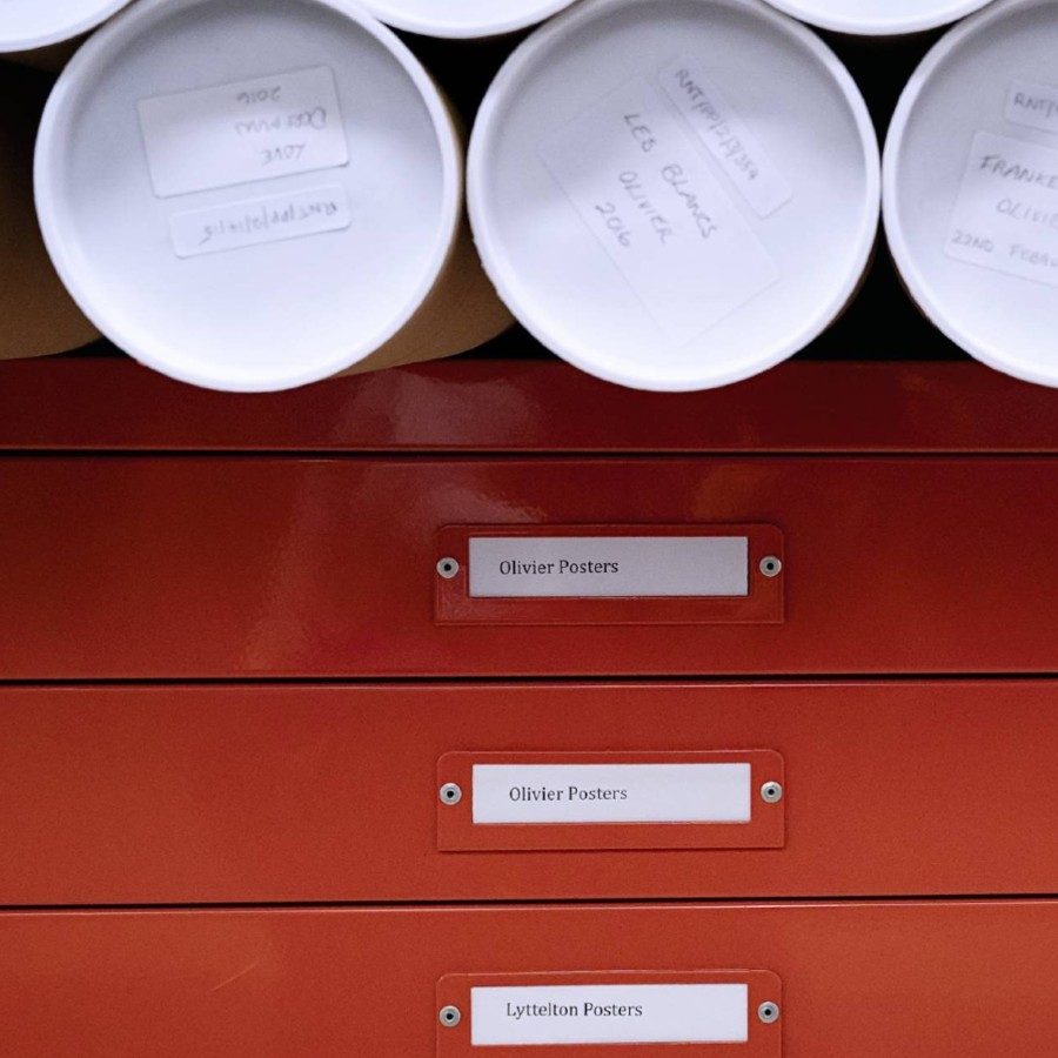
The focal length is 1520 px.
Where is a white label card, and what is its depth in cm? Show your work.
Pixel: (609, 1015)
Edges: (473, 1017), (748, 1012)
Span in the image = sqrt((748 - 473)^2 + (1017 - 1012)^2) = 275 px
Real span ≈ 6.9 cm
Distance = focal length * real span / span in the image = 1520 * 6.9 / 275 = 38.1 cm
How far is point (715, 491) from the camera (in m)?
0.374
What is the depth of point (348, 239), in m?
0.291
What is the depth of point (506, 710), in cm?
37.8
